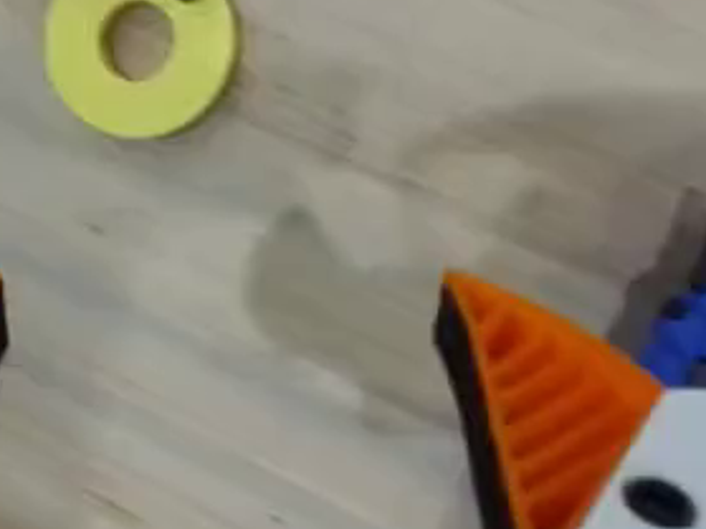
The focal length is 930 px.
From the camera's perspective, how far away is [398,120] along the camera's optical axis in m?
0.429

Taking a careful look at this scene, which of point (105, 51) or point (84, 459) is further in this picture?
point (84, 459)

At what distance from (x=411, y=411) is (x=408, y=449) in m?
0.019

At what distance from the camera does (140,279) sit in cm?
44.6

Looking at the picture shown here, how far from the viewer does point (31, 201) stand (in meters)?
0.444

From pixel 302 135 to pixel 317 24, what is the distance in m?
0.051

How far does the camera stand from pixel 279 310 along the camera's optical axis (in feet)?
1.459

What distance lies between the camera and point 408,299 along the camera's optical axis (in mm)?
441

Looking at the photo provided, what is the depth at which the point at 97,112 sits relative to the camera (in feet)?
1.378

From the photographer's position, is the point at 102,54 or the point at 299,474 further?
the point at 299,474

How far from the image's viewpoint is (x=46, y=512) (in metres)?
0.468

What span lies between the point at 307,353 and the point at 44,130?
16.9cm

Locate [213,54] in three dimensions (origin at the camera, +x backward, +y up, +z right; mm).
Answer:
(-413, 95, -63)

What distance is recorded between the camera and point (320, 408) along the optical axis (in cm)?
45.1

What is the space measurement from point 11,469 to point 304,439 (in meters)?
0.156

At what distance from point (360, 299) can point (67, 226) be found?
14.9cm

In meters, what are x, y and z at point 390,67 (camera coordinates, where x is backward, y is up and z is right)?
(-0.425, 0.090, 0.016)

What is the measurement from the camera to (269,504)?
0.460 m

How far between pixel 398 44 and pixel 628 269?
0.466 ft

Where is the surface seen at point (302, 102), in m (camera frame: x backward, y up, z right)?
(-0.430, 0.075, -0.024)
